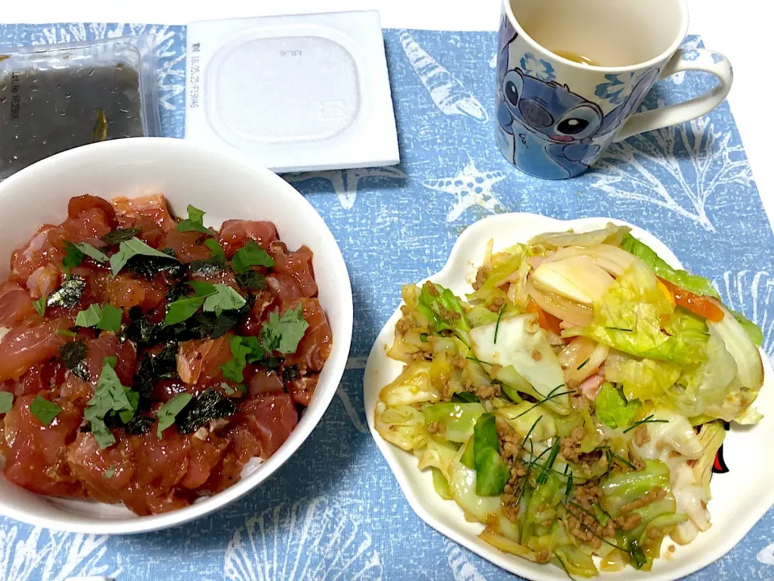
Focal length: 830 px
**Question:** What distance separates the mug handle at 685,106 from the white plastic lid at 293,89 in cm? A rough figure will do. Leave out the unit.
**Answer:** 18

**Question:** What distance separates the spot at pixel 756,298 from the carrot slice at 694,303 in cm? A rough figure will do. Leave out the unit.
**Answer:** 6

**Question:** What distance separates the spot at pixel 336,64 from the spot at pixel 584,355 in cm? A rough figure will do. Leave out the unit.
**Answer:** 19

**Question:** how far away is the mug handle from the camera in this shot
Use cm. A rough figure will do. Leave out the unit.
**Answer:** 38

